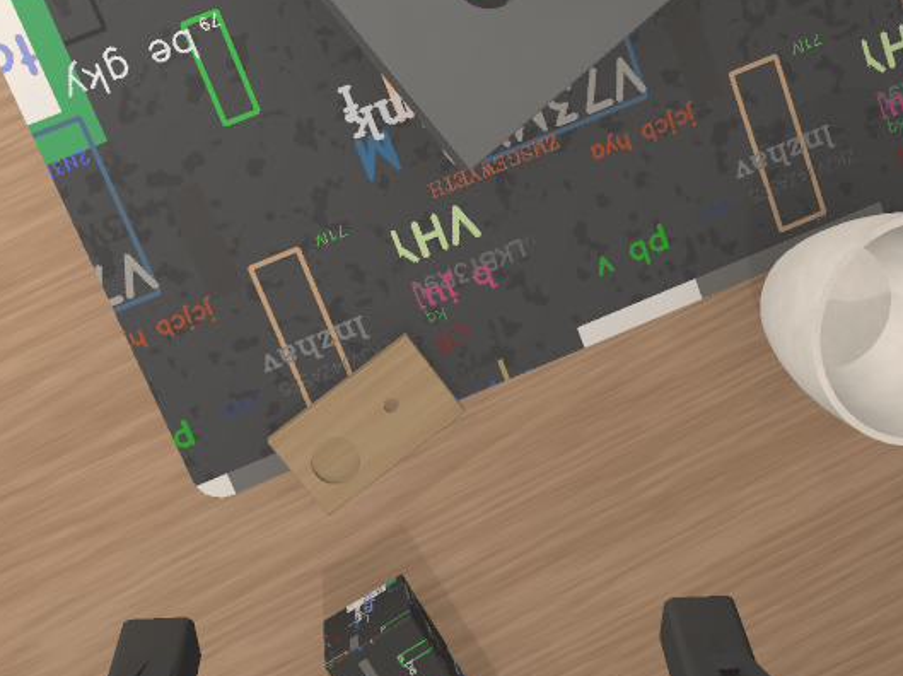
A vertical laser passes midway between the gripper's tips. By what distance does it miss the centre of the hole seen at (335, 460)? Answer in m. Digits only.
0.07
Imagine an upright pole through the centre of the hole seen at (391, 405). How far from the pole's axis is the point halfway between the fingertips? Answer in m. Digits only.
0.05
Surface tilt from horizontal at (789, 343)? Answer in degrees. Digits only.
83
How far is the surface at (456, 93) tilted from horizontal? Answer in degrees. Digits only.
0
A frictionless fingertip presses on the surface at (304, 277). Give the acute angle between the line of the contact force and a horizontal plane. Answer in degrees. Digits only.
90
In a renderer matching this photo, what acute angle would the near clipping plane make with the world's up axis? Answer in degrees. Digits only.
77
